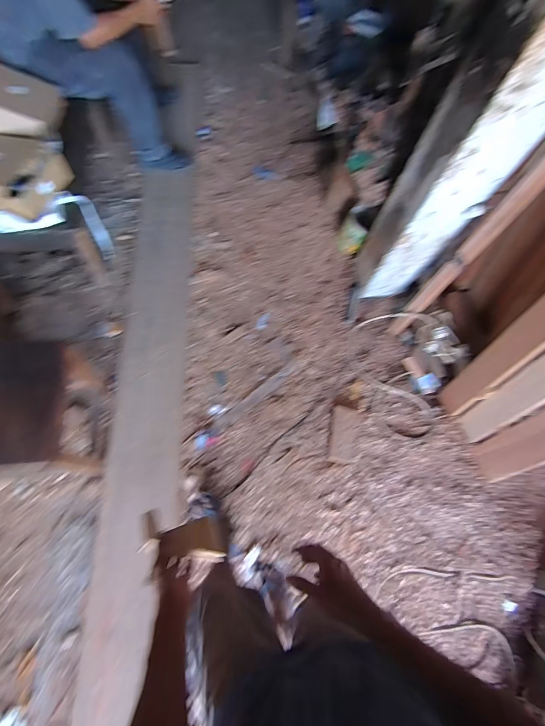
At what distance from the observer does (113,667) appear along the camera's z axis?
3.457ft

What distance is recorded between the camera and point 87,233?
1374mm

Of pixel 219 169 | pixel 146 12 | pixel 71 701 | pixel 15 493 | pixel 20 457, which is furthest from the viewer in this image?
pixel 219 169

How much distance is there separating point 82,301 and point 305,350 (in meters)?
1.172

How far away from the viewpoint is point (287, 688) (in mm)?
460

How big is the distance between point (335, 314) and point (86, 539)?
55.95 inches

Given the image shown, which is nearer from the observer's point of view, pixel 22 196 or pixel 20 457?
pixel 20 457

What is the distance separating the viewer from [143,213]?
1703mm

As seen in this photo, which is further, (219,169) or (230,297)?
(219,169)

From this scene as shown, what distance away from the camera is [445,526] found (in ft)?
4.151

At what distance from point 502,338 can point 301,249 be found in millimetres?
964

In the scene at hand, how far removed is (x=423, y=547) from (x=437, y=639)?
0.295 m

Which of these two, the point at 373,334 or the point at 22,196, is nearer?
the point at 22,196

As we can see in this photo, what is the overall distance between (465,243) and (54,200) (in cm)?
155.0

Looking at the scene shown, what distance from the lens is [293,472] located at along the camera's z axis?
134.1 cm

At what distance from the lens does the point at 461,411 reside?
4.491ft

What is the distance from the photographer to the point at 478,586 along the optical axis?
120.0 centimetres

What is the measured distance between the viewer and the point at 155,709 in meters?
0.385

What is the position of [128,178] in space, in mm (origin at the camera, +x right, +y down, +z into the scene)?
(-840, -1075, 1895)

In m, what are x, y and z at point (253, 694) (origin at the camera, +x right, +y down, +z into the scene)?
(-0.029, 0.500, 0.473)

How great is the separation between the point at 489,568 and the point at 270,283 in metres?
1.490

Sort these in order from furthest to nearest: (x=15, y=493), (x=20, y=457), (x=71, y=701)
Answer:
(x=15, y=493) > (x=71, y=701) > (x=20, y=457)

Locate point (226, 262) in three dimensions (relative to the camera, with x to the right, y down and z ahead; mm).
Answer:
(-233, -504, 1632)
